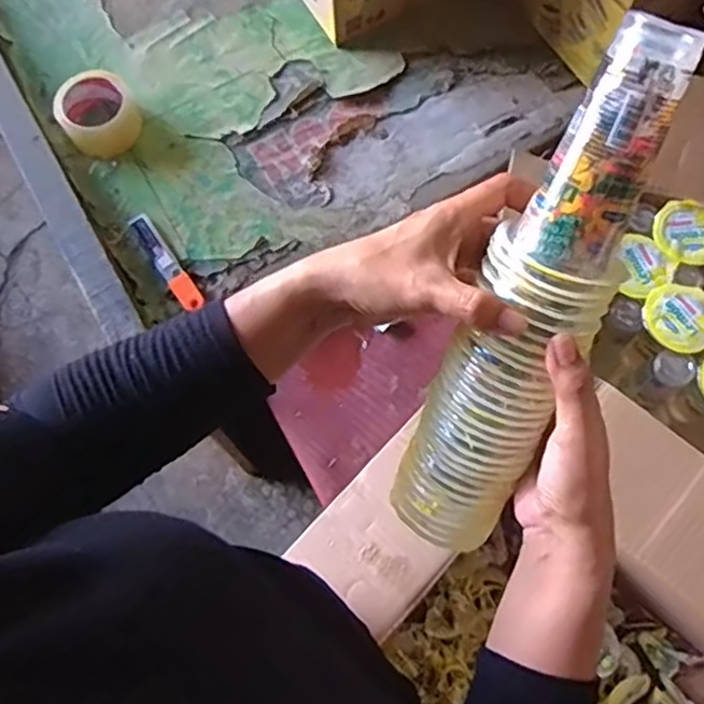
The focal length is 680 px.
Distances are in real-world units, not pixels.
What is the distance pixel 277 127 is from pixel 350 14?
6.93 inches

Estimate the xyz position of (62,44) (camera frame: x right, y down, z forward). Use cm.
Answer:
(-38.8, -41.3, 91.8)

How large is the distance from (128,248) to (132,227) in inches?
1.04

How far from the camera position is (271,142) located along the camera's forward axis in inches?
34.57

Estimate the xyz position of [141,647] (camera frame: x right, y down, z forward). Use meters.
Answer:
(-0.082, 0.115, 0.265)

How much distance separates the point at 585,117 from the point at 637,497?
0.427 metres

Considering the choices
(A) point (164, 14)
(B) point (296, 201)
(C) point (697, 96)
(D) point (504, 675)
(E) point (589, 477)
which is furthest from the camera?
(A) point (164, 14)

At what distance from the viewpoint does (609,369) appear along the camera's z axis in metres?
0.785

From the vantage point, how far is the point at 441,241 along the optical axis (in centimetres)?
38.2

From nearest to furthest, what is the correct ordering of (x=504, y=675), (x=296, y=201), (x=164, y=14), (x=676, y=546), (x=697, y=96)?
(x=504, y=675)
(x=676, y=546)
(x=697, y=96)
(x=296, y=201)
(x=164, y=14)

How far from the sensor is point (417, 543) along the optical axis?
2.053 ft

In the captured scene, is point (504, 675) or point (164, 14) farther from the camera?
point (164, 14)

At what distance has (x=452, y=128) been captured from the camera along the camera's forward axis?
2.875 ft

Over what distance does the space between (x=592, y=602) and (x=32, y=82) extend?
35.18 inches

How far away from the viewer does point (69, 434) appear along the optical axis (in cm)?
38.6

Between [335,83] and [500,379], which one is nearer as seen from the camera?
[500,379]

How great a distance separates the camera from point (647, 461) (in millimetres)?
645

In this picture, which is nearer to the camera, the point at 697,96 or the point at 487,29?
the point at 697,96

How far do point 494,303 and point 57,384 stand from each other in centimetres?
26.1

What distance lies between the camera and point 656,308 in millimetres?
702

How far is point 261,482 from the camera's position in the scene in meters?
1.454

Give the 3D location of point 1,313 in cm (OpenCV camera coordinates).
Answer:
(-80.0, -8.7, 156.0)

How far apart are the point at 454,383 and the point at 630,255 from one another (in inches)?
16.16
